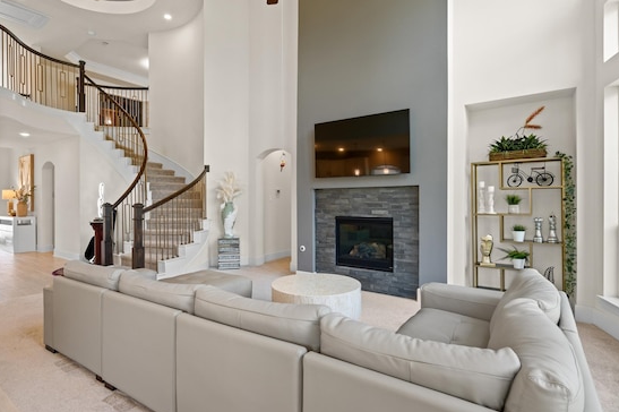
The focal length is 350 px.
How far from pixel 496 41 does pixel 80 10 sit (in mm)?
7677

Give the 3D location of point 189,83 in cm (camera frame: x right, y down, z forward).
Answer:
(-258, -263, 749)

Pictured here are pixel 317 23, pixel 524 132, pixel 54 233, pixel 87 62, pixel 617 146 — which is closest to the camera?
pixel 617 146

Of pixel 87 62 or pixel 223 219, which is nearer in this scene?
pixel 223 219

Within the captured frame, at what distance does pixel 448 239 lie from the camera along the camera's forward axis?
454 cm

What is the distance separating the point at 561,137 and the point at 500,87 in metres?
0.89

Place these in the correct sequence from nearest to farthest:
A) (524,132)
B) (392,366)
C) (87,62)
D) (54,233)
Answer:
(392,366) < (524,132) < (54,233) < (87,62)

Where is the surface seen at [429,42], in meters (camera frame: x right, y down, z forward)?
(1.55, -2.12, 4.65)

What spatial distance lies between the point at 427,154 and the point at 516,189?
110 cm

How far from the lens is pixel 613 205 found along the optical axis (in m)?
3.61

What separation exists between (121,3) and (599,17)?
318 inches

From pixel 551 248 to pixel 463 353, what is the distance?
3.93m

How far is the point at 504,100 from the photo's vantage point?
4.29 m

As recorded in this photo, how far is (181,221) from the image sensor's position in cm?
645

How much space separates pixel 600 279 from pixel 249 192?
17.2 feet

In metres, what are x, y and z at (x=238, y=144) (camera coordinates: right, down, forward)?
(-1.38, -1.19, 6.78)

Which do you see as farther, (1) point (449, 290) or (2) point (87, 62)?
(2) point (87, 62)

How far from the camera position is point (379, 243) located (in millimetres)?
5173

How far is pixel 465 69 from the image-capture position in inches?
178

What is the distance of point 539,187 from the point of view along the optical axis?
404cm

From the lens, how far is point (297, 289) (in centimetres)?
331

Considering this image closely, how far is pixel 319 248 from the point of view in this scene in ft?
18.7

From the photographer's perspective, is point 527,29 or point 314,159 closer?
point 527,29
